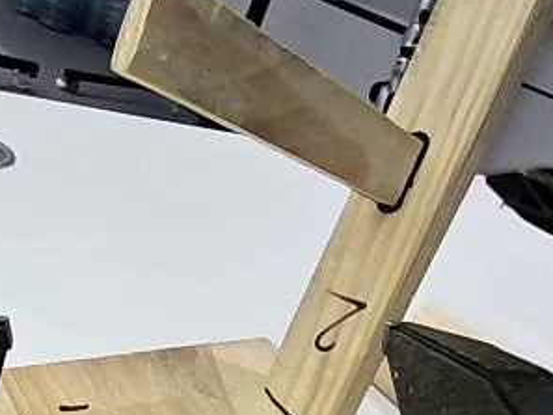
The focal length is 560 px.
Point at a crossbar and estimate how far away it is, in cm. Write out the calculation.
Position in the image: (257, 80)
Edge pixels: (246, 135), (288, 50)
Apparent size = √((288 − 246)² + (135 − 50)²) = 95 px
Real size ≈ 2.4 cm
Distance = focal length × real size / apparent size = 560 × 2.4 / 95 = 14.1 cm
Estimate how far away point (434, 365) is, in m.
0.08
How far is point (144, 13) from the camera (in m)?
0.12
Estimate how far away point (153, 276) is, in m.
0.34
